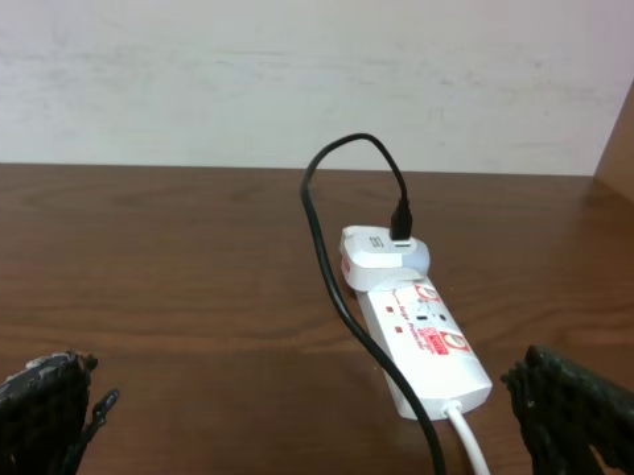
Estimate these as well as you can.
For this image, is the camera closer to the wall @ <270, 79> or not, when compared with the white plug @ <383, 253>? Yes or no?

no

camera to the socket @ <425, 346> distance pls

300 mm

What depth would a depth sensor at the camera report for pixel <445, 20>?

547 mm

How far is pixel <513, 316> from me, looking through this camera?

379 mm

how far away is pixel <130, 290> from the camera in this shot

362 mm

Say the depth of pixel <157, 54>.

518 mm

Depth ordering question: pixel <542, 280> in front of pixel <234, 358> relative to the camera? Yes or no?

no

